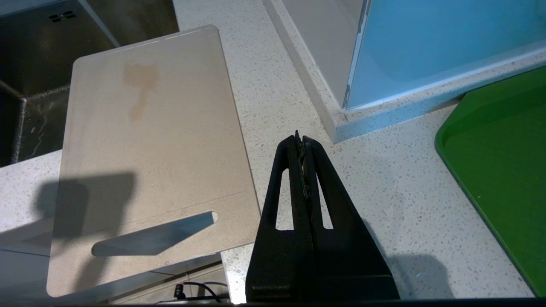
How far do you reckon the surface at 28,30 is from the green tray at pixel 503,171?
920 mm
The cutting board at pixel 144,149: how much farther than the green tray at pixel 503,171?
68 mm
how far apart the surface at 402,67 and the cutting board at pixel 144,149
337 mm
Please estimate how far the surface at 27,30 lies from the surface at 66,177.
475 mm
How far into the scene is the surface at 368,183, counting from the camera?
326 mm
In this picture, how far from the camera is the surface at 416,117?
356 mm
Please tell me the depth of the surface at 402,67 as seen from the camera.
280 mm
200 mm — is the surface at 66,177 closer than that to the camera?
no
